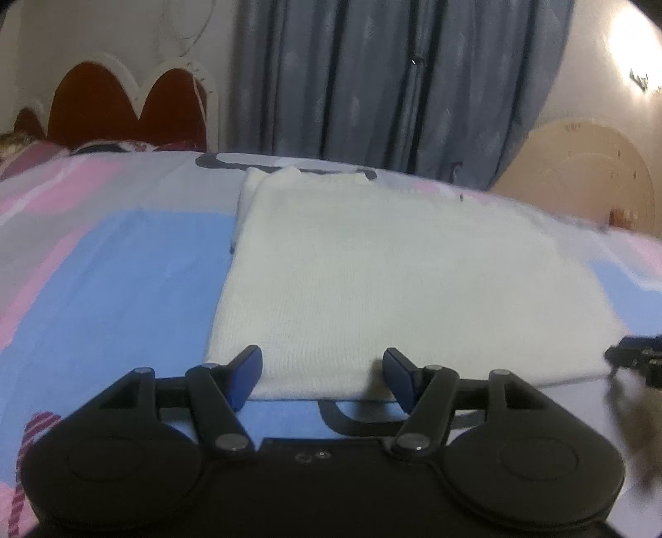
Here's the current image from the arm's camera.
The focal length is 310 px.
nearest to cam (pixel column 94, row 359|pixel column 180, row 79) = Pixel column 94, row 359.
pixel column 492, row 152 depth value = 1.089 metres.
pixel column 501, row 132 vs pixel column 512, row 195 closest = Pixel column 501, row 132.
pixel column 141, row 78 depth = 0.951 metres.
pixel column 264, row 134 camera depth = 1.120 metres.
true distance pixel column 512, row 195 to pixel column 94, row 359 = 1.628 metres.
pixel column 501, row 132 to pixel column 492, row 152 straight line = 0.106 metres.
